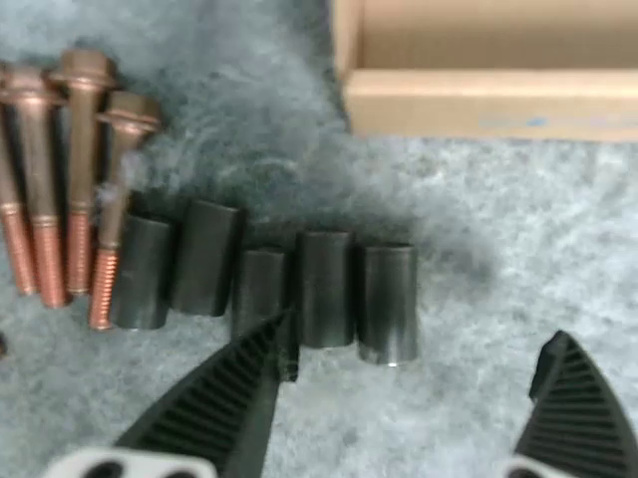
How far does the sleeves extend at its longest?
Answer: The object referred to as the sleeves is roughly 0.032 metres long.
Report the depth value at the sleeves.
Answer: The camera is separated from the sleeves by 0.125 metres.
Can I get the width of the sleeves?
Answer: Side to side, the width of the sleeves is about 0.017 metres.
